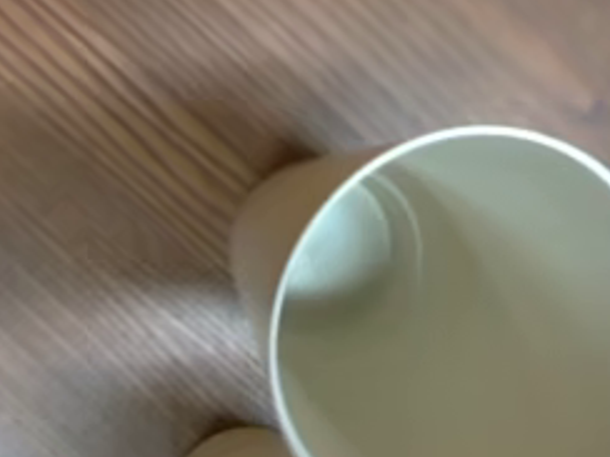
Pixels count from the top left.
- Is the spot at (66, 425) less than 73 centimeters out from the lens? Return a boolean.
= True
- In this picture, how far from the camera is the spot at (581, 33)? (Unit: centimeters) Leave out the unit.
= 35.2
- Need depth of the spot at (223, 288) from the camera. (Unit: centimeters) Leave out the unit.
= 33.1
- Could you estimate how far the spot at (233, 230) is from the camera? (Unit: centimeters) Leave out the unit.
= 32.7
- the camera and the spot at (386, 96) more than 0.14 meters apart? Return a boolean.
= True
